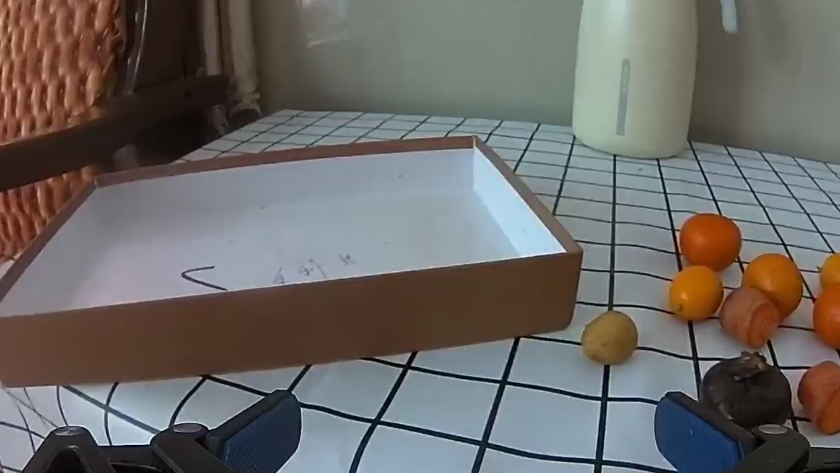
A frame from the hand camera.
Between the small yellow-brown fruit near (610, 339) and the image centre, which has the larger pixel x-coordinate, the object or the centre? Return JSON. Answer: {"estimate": "the object"}
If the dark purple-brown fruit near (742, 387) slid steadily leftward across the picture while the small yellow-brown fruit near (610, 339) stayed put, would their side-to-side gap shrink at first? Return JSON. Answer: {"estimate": "yes"}
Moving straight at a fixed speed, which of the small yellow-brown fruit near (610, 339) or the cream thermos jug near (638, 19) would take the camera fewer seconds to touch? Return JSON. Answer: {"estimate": "the small yellow-brown fruit"}
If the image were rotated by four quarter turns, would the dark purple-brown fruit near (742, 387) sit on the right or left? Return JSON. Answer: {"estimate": "right"}
